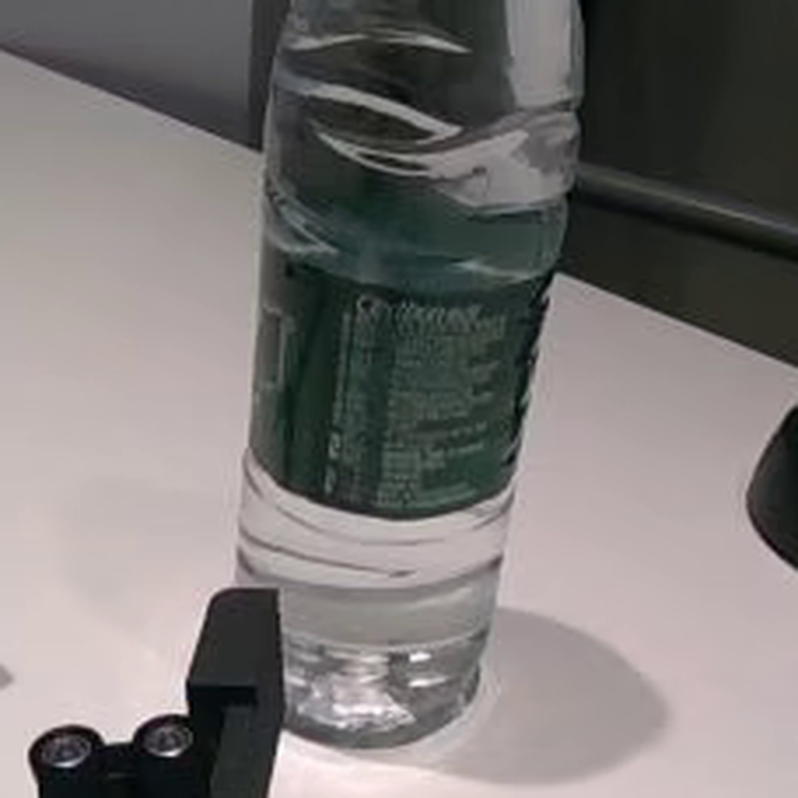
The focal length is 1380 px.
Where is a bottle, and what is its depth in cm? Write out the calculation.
Location: (421, 134)
Opposite edges: (269, 191), (566, 211)
Span in pixels = √((566 - 269)² + (211 - 191)²) = 298 px
Real span ≈ 5.7 cm
Depth = focal length · real span / span in pixels = 1380 · 5.7 / 298 = 26.4 cm
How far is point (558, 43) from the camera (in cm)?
25.0
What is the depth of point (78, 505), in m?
0.388
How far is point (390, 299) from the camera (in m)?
0.259
